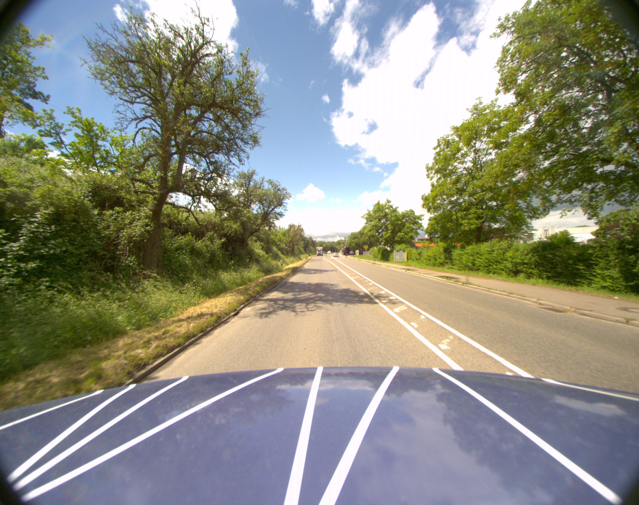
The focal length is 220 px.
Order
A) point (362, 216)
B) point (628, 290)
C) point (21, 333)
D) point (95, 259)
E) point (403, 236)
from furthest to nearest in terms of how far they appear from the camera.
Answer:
point (362, 216), point (403, 236), point (628, 290), point (95, 259), point (21, 333)

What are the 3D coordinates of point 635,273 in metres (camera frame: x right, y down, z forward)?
(9.86, 0.56, 7.02)

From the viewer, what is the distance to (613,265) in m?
7.66

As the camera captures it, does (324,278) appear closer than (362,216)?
Yes

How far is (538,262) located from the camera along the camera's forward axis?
34.5 ft

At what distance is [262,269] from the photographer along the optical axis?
1793 centimetres

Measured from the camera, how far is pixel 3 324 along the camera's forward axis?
3709 millimetres

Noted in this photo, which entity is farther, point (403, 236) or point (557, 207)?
point (403, 236)

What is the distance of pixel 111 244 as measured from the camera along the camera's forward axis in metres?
8.51

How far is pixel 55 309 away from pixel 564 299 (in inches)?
558

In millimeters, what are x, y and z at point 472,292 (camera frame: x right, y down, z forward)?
(6314, 1542, 9352)

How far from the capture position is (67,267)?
6171 millimetres

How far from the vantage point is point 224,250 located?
658 inches

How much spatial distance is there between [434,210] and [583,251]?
9.55 metres

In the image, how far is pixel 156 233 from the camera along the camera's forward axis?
8.67 meters

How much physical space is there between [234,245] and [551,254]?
740 inches

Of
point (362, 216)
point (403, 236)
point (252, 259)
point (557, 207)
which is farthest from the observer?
point (362, 216)

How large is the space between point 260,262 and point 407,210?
23289 mm

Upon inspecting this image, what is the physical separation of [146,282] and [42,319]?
3733 millimetres

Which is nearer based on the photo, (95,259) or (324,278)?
(95,259)

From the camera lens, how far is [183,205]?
39.6 ft

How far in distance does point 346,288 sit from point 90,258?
9.32 m

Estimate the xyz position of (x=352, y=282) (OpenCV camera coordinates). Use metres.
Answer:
(1.69, 1.46, 11.96)
